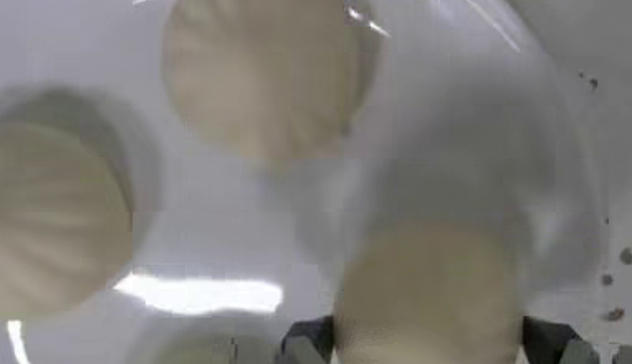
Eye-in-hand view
Query: Is pixel (33,249) in front of pixel (182,192), as seen from the camera? True or false?
Result: True
Query: Not the pixel distance, the real one: how far is pixel (318,169) from pixel (33,249) in inches? Digits only.
Result: 4.5
Query: distance camera pixel (210,166)
(Unit: inches) Digits only.
Result: 10.0
Query: Looking at this photo, what's the depth of pixel (301,23) in inches? Digits only.
Result: 9.1
Query: Depth to pixel (277,232), please. (Unit: inches) Digits only.
Result: 9.9
Query: Give me the depth of pixel (318,169). (Unit: inches) Digits only.
Result: 9.8
Query: need distance pixel (277,232) to pixel (210,166)
(Unit: inches) Digits only.
Result: 1.6
